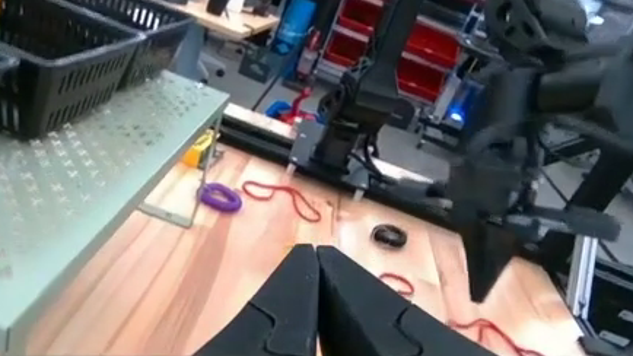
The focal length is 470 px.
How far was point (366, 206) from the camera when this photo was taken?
0.696 metres

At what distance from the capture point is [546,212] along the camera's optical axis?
0.404 meters

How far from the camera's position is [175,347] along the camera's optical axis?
1.145ft

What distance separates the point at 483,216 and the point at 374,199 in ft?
1.005

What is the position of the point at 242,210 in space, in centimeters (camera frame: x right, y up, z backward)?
(-8.8, -3.9, -55.7)

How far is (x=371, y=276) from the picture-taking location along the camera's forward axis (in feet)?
0.286

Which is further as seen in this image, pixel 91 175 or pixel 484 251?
pixel 484 251

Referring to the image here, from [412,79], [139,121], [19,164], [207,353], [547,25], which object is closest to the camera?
[207,353]

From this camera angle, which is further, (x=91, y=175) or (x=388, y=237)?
(x=388, y=237)

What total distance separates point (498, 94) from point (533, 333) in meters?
0.304

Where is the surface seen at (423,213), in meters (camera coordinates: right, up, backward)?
(0.159, -0.054, -0.724)

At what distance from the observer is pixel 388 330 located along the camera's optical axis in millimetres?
66

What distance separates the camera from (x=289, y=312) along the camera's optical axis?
7.1 centimetres

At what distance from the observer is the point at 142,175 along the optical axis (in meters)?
0.258

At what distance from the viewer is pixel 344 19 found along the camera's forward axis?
4129 millimetres

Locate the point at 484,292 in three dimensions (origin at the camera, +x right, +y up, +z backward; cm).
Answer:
(15.0, -10.3, -43.6)

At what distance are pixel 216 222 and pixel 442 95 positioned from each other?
3.661 m

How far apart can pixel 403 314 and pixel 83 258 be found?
16.7 centimetres

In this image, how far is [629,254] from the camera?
3.329 m

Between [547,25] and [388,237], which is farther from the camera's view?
[388,237]

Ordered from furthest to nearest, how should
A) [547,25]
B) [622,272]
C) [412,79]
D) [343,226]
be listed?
[412,79]
[622,272]
[343,226]
[547,25]

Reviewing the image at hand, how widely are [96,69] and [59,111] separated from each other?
0.110 feet

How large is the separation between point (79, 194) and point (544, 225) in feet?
1.160
